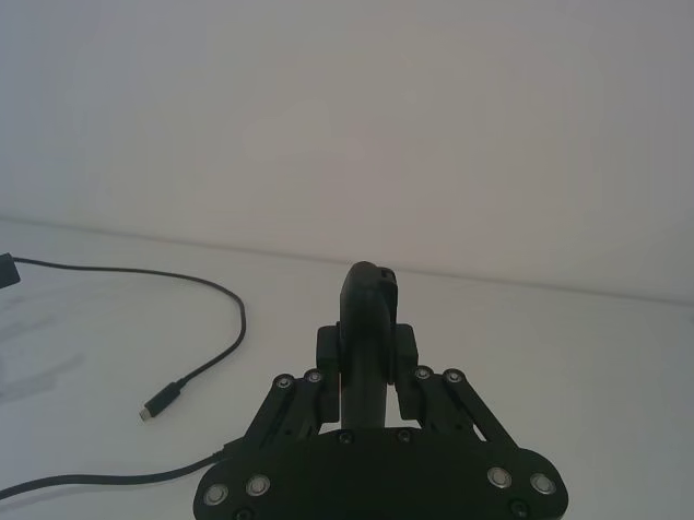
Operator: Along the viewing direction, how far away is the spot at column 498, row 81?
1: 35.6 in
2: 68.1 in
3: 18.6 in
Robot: 3
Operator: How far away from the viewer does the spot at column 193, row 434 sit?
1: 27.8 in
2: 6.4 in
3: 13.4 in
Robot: 3
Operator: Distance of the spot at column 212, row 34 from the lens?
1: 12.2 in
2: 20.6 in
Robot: 2
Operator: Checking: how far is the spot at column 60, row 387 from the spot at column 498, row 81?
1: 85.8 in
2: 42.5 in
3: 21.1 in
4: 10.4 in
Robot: 3
